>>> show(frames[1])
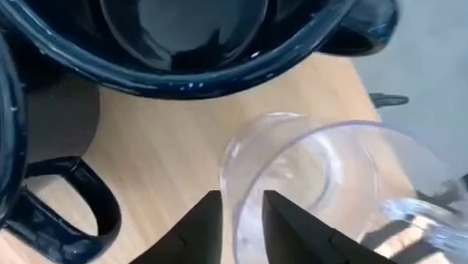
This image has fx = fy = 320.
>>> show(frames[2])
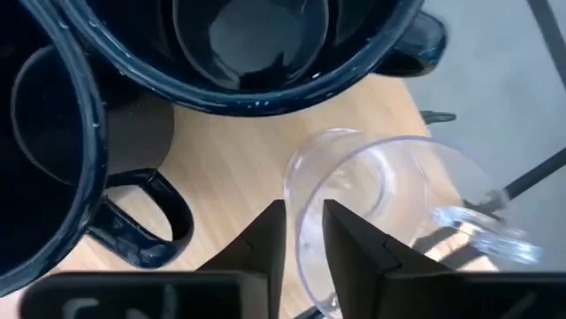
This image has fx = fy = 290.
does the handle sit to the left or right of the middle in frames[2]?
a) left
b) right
b
